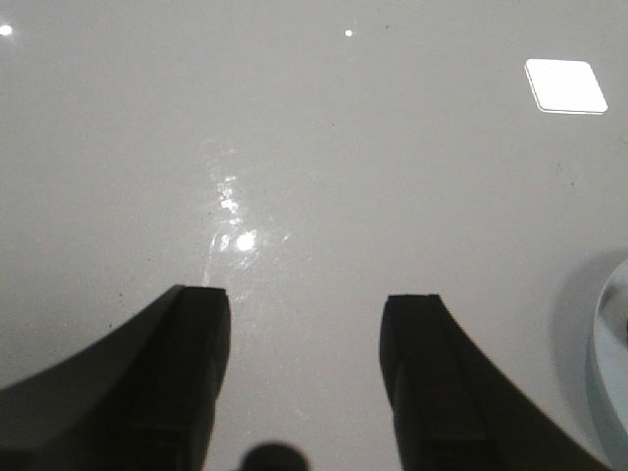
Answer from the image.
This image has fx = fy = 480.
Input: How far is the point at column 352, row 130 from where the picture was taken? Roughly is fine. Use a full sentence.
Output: From the lens, the point at column 352, row 130 is about 41 cm away.
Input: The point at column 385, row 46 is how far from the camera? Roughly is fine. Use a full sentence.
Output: The estimated depth of the point at column 385, row 46 from the camera is 48 cm.
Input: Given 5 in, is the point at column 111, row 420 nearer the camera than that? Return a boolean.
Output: true
